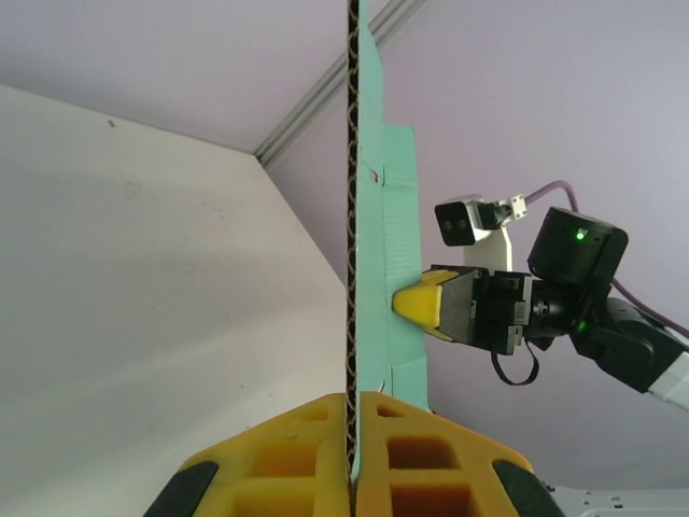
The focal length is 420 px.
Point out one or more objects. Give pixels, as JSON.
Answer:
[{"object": "sheet", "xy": [393, 215]}]

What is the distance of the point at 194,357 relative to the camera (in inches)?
17.50

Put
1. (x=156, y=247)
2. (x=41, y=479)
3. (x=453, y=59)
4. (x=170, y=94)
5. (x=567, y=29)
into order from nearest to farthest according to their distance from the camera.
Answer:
1. (x=41, y=479)
2. (x=156, y=247)
3. (x=170, y=94)
4. (x=567, y=29)
5. (x=453, y=59)

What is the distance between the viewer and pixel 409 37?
2.667 feet

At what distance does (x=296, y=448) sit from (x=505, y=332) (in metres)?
0.28

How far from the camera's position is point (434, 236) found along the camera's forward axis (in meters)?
0.81

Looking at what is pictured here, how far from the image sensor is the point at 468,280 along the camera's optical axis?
1.075 ft

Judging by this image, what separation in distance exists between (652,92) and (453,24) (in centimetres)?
35.0

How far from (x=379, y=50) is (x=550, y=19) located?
0.30 m

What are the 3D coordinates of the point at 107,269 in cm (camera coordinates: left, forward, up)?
(24.1, 43.2, -1.2)

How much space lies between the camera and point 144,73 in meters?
0.57

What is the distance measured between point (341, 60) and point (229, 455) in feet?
2.67

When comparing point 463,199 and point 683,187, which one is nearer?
point 463,199

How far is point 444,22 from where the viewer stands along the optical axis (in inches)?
30.85

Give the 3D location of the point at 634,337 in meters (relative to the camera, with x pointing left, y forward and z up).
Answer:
(-0.239, 0.341, -0.064)

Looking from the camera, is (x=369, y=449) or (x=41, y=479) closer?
(x=369, y=449)

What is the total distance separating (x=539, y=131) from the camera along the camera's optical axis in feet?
2.37

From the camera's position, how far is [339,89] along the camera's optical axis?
85.8 cm
